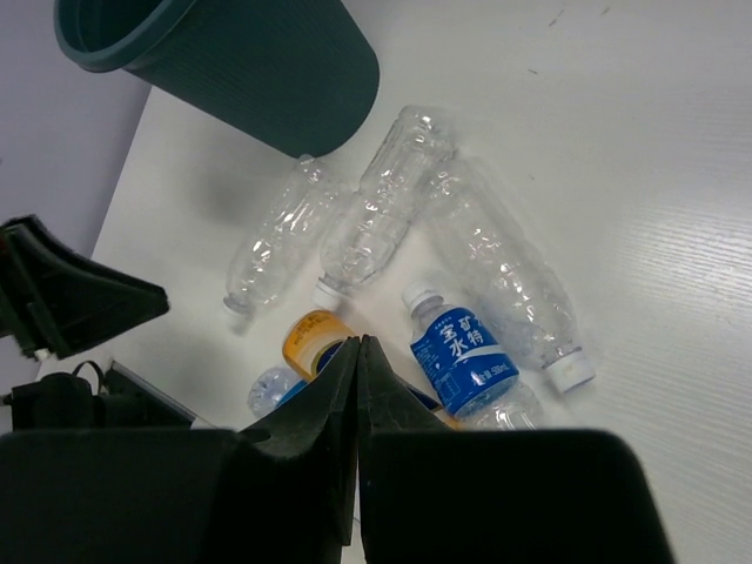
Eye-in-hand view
the bottle @ (369, 229) distance (gripper tips) - 336 millimetres
